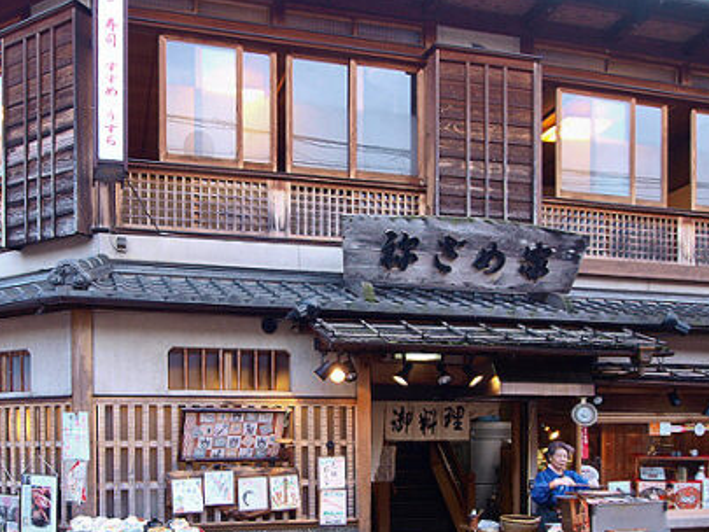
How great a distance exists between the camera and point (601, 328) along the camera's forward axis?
11599mm

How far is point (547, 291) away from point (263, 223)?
4008 millimetres

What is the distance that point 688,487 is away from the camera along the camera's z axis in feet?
43.3

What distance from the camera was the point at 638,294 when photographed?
13493 mm

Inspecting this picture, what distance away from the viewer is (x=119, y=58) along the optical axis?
9424 mm

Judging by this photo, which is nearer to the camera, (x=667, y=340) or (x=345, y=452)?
(x=345, y=452)

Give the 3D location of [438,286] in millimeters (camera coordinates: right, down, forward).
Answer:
(1110, 263, 11514)

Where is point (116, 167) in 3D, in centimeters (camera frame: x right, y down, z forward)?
(-260, -108, 930)

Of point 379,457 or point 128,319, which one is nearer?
point 128,319

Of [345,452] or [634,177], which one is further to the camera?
[634,177]

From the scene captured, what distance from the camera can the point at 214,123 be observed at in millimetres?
11204

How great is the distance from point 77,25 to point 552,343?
686 cm

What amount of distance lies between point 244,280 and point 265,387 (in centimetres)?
135

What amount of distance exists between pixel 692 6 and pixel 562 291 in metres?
4.69

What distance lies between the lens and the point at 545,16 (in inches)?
501

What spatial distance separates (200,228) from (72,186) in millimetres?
1653

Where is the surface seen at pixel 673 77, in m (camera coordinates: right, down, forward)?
(5.14, -3.04, 14.01)

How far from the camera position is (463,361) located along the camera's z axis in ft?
39.6

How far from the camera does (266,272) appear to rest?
1114cm

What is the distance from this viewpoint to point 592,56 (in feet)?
44.1

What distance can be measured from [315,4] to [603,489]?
25.3 feet
